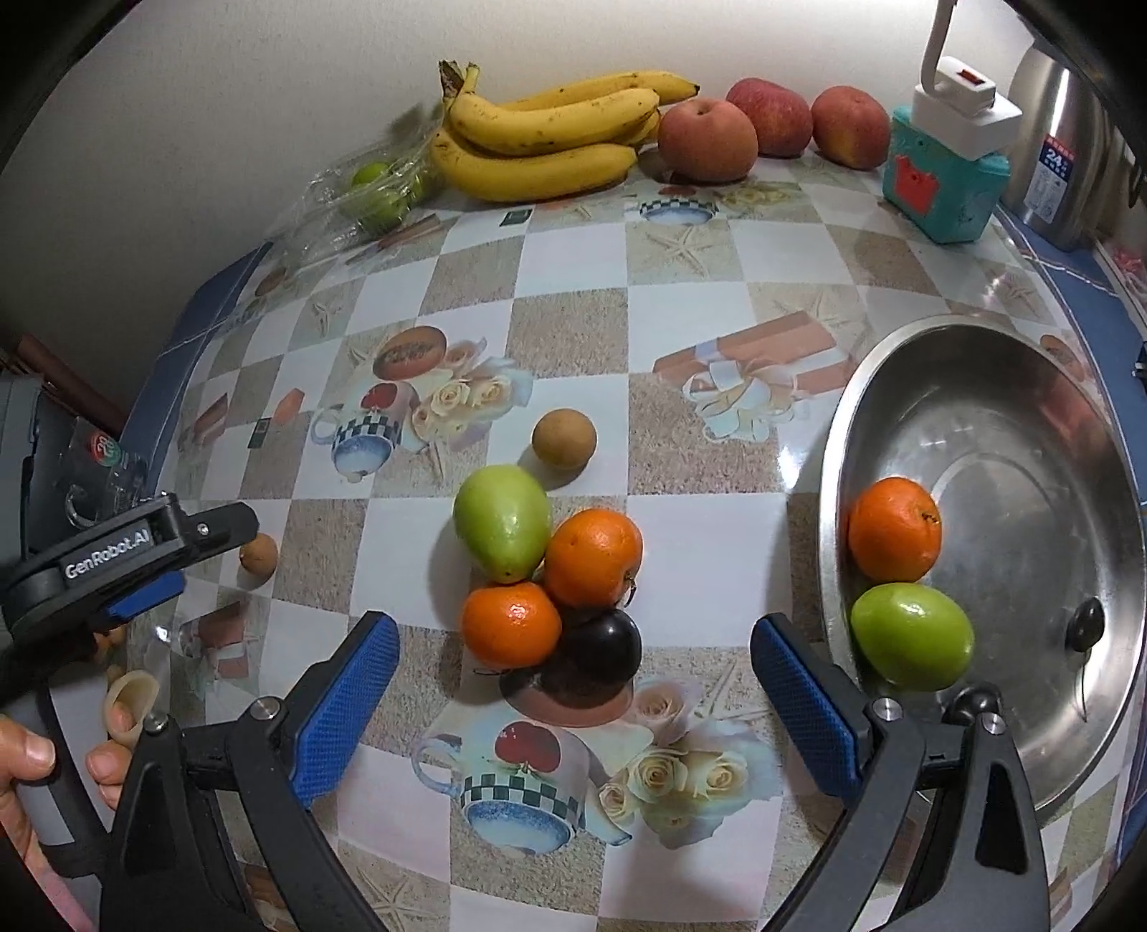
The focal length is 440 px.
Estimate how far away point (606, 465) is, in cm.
19.2
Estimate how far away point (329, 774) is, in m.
0.063
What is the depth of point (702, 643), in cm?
15.6
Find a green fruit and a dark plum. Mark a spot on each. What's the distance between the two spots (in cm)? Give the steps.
Green fruit: pixel (504, 522), depth ≈ 15.0 cm
Dark plum: pixel (601, 642), depth ≈ 14.4 cm
Offset in the image plane ≈ 5.3 cm
Depth offset = 15.0 − 14.4 = 0.6 cm
Distance = √(offset in the image plane² + depth offset²) = √(5.3² + 0.6²) = 5.3 cm
